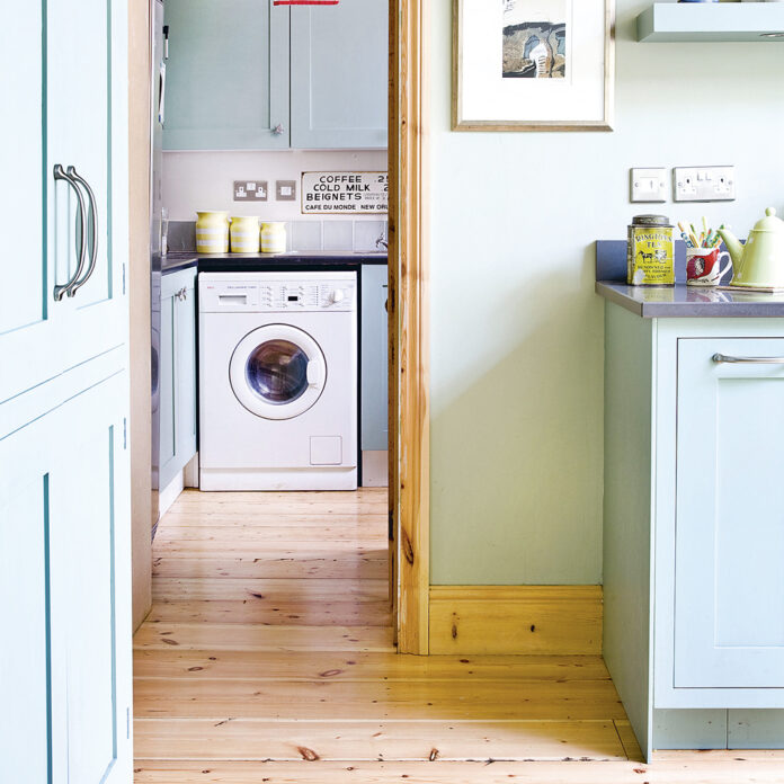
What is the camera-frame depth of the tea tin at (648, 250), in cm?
256.2
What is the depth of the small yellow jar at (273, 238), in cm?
500.0
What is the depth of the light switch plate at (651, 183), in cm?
270.1
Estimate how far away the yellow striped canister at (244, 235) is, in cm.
494.9
